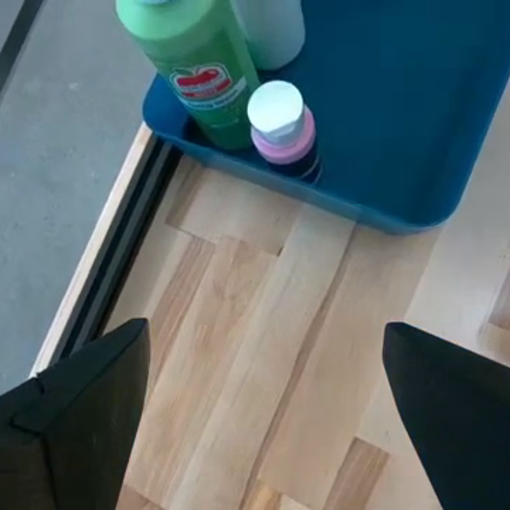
If you cropped inward from the left edge of this photo, which would be cut off first, the small pink bottle at (284, 132) or the green bottle at (186, 33)? -> the green bottle
If the green bottle at (186, 33) were in the middle of the frame, which direction, left or right, would the camera turn to put the small pink bottle at (284, 132) there instead? -> right
After applying np.flipud to the image, which would appear higher, the small pink bottle at (284, 132) or the green bottle at (186, 33)? -> the small pink bottle
